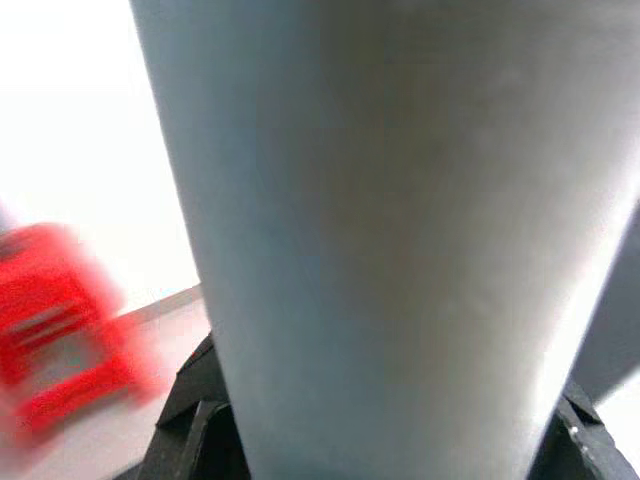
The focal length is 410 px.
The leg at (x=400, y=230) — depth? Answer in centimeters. around 4.5 centimeters
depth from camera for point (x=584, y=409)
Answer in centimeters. around 6.5 centimeters
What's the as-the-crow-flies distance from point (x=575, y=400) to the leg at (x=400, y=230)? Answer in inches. around 1.9 inches
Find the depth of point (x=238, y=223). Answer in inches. around 2.0 inches
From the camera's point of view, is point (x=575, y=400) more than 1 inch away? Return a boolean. true
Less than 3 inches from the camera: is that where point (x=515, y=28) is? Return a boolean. true
